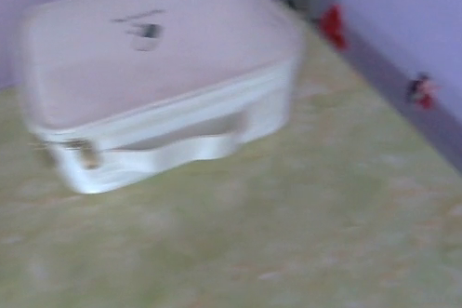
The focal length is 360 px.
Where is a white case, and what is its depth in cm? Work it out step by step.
Pixel: (157, 70)
Edge pixels: (23, 113), (300, 30)
Size in the image = √((300 − 23)² + (113 − 30)²) = 289 px
True size ≈ 25.8 cm
Depth = focal length × true size ÷ size in the image = 360 × 25.8 ÷ 289 = 32.1 cm
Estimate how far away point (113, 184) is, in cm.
35.6
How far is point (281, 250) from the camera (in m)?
0.312
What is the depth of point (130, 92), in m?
0.309
